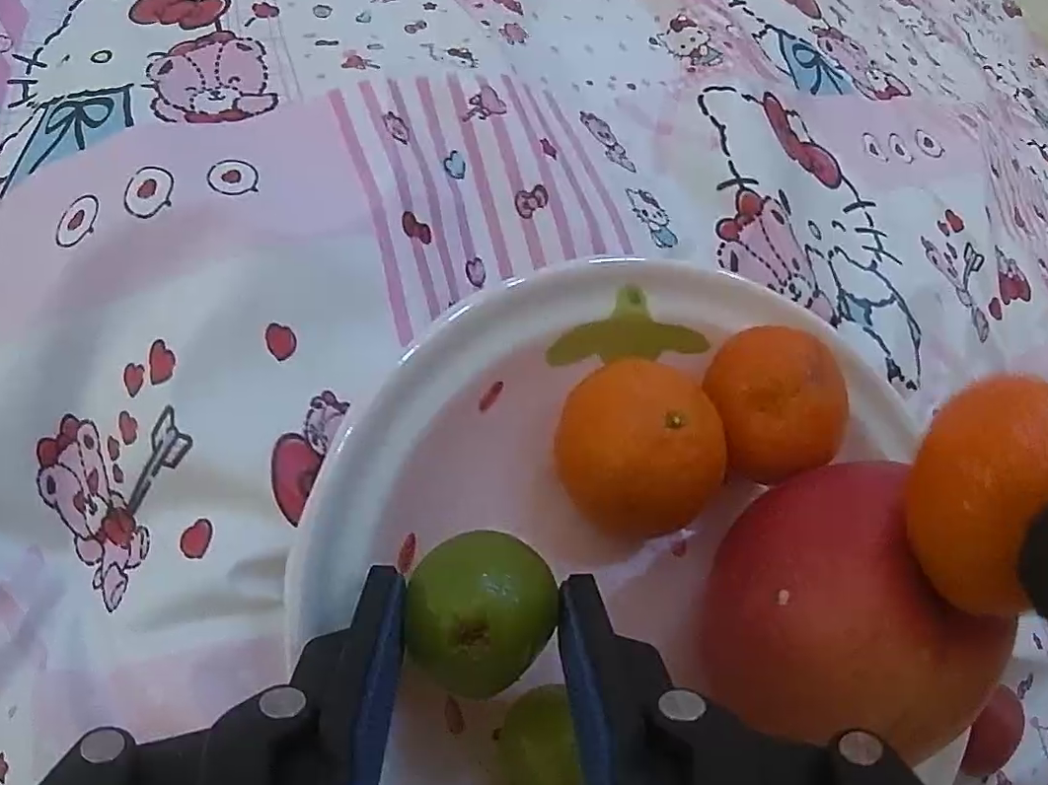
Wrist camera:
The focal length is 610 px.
Carrying the large apple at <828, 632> to the mandarin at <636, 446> means a horizontal move to the left in the frame.
toward the large apple, the camera-relative depth direction for the plate at <450, 450>: closer
Considering only the image's vertical axis, the way the large apple lies from the plate at <450, 450> is down.
If the robot picked up the mandarin, it would carry it to the plate at <450, 450> by moving it to the left in the frame.
